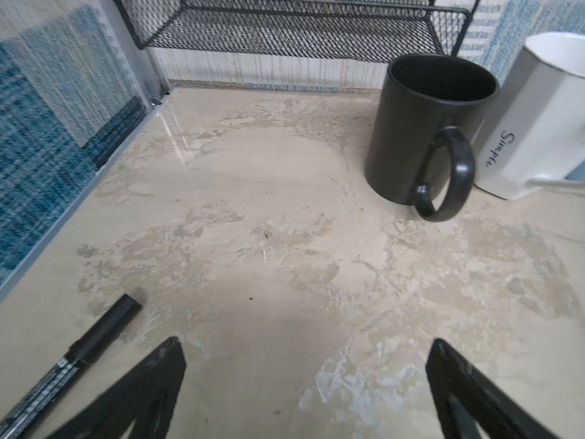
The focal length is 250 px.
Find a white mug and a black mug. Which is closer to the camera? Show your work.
White mug: at (581, 83), depth ≈ 15.3 cm
Black mug: at (437, 89), depth ≈ 22.5 cm
Depths: 15.3 < 22.5
Answer: white mug
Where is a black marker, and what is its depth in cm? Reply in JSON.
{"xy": [86, 349], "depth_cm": 15.0}
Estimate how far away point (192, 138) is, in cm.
30.0
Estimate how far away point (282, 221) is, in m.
0.223
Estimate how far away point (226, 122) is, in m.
0.322
